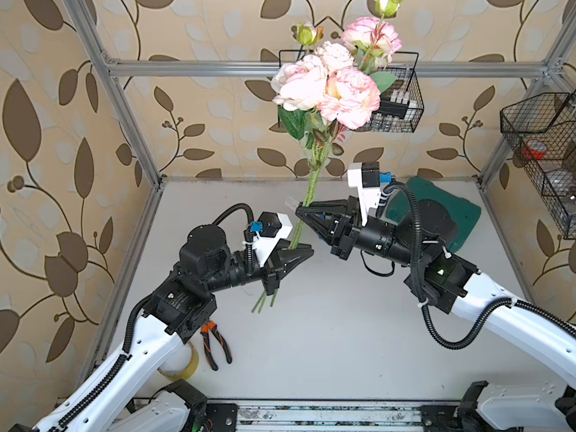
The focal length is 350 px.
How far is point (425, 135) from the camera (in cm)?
111.9
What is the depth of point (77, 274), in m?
0.853
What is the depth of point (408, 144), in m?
1.144
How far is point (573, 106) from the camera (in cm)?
81.8
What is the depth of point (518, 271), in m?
1.045
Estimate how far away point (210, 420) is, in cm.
74.9
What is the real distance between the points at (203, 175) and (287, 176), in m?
0.302
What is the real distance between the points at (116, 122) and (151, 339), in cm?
81.2
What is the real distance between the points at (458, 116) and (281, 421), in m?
0.973
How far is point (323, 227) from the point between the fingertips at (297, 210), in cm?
5.4
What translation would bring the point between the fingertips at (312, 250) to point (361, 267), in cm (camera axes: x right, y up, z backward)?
8.3, -2.5, 3.4
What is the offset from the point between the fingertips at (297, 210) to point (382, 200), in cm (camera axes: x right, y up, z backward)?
13.0, 1.4, 3.8
